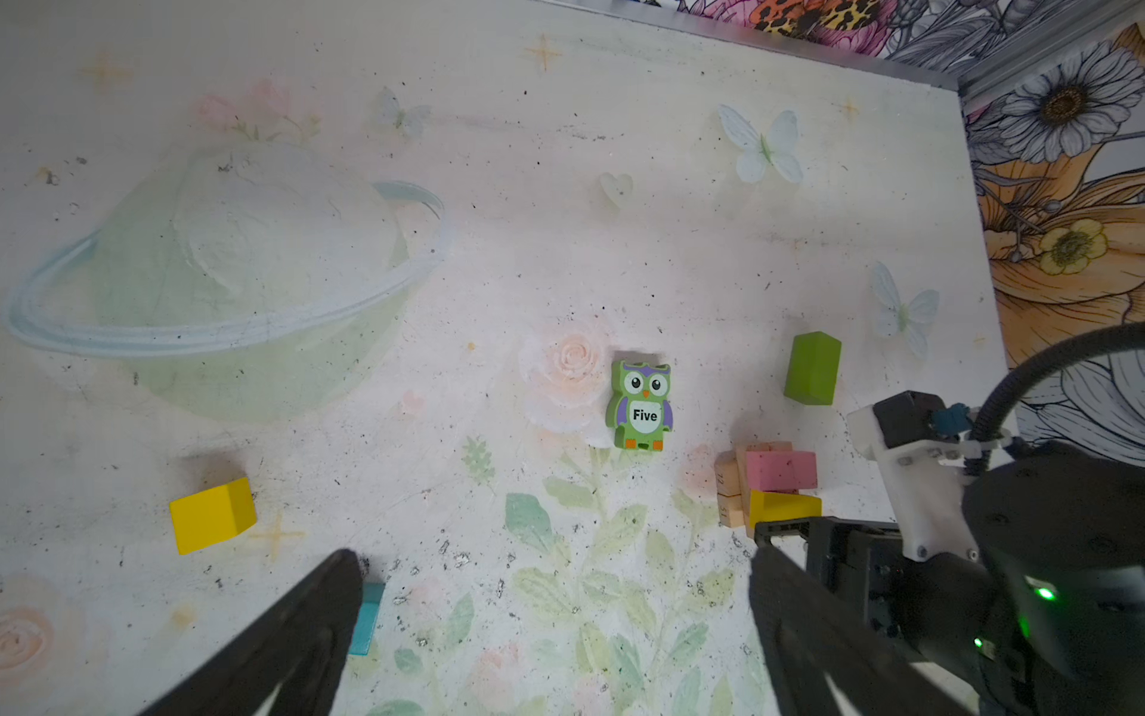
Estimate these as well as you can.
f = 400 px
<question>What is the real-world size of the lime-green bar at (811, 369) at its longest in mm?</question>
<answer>Best guess, 67 millimetres.</answer>
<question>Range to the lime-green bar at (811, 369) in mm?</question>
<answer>It's 381 millimetres away.</answer>
